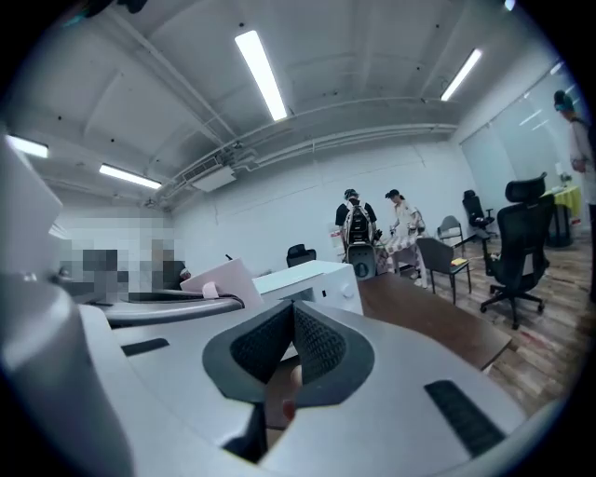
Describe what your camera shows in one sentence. A wide fisheye view looks past a grey gripper with dark textured jaws into a white-walled room with a brown table, office chairs and several people.
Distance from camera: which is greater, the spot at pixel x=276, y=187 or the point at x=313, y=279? The spot at pixel x=276, y=187 is more distant.
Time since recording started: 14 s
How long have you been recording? 14 seconds
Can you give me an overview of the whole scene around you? You are in a bright room with white walls, a pale ceiling with pipes and long strip lights, and a wood-look floor. Your gripper is in the foreground by a brown table, with a white boxy object and a pinkish panel just beyond it. Further back there are black and grey chairs, two people near the far wall and another person at the right edge, while part of the left side is pixelated.
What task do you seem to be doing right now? The gripper seems to be held at a table near a white boxy object, but the exact task isn't clear.
